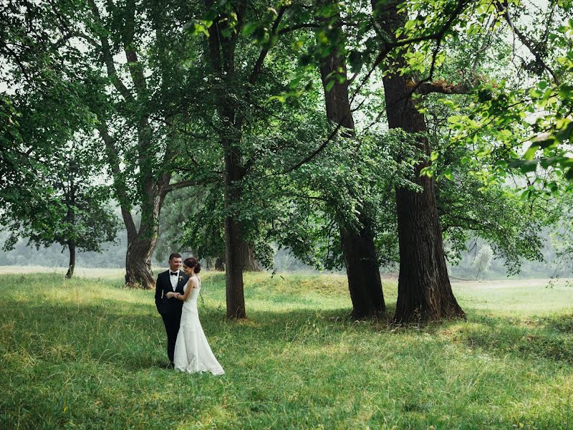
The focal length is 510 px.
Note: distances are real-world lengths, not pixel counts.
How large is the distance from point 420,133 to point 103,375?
1005 cm

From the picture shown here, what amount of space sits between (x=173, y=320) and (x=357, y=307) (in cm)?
816

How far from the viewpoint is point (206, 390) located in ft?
21.7

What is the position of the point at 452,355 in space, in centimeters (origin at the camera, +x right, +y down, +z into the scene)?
(303, 258, 928)

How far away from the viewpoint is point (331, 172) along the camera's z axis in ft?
36.6

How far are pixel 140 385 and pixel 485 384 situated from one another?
15.7 feet

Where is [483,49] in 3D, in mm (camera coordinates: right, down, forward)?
(3900, -3289, 10054)

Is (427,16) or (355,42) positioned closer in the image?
(427,16)

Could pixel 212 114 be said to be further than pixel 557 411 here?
Yes

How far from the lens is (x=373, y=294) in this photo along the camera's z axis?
607 inches

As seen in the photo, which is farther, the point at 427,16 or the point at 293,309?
the point at 293,309

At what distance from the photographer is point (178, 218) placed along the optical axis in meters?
40.2

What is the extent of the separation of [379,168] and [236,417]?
7747 millimetres

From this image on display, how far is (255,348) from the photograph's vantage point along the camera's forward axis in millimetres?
9729

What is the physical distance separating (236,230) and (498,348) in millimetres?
6888

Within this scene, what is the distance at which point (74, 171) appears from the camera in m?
24.2

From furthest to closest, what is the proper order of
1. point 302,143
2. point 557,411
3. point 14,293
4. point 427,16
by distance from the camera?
point 14,293 > point 302,143 > point 427,16 > point 557,411

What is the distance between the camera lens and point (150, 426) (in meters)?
5.21

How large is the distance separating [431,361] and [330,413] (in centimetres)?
366

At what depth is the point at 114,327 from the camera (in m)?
10.7

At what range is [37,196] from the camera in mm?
10585

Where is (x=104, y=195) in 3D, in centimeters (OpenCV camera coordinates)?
(-486, -53, 1361)

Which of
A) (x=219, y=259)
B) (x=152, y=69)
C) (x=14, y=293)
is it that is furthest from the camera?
(x=219, y=259)
